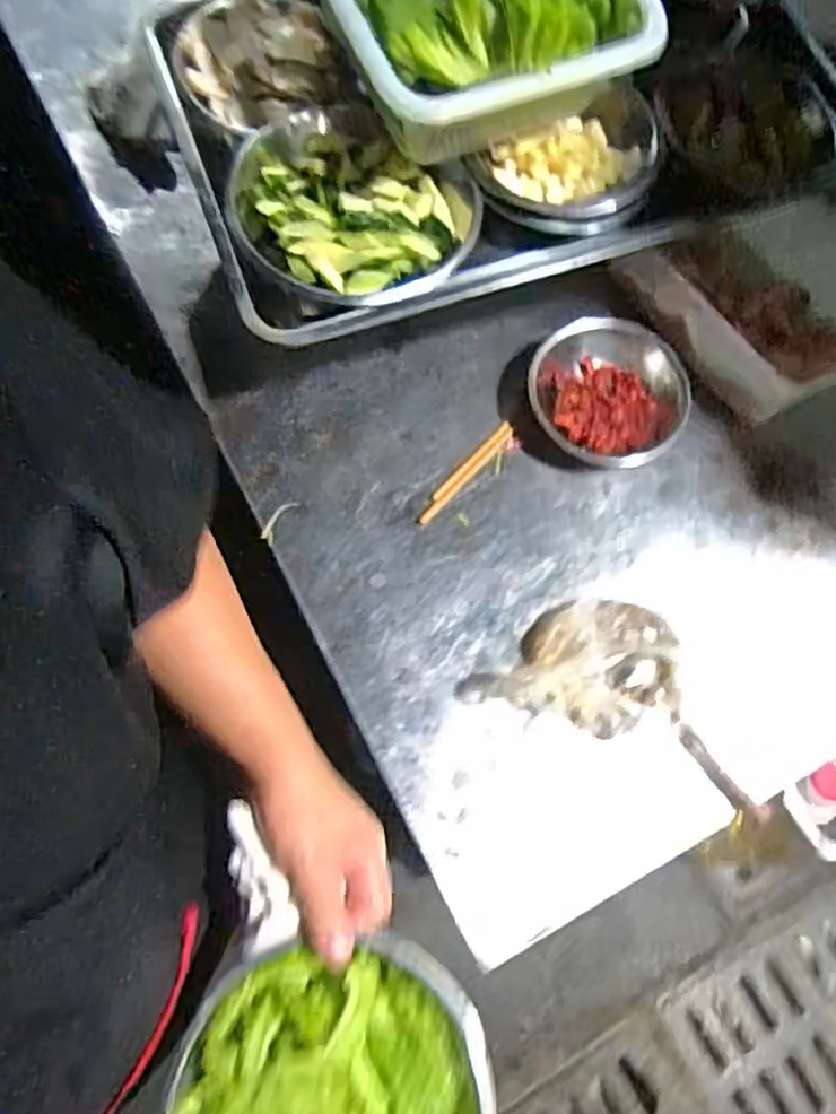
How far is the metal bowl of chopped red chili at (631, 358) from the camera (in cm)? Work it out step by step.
Endpoints: (526, 394), (691, 394)
Real size ≈ 15.3 cm
Size in pixels = 691 − 526 = 165 px
Focal length ≈ 740 px
Depth = focal length × real size / size in pixels = 740 × 15.3 / 165 = 68.6 cm
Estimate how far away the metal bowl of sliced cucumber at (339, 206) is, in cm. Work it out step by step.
Endpoints: (225, 206), (483, 206)
Real size ≈ 21.2 cm
Size in pixels = 483 − 225 = 258 px
Depth = focal length × real size / size in pixels = 740 × 21.2 / 258 = 60.8 cm
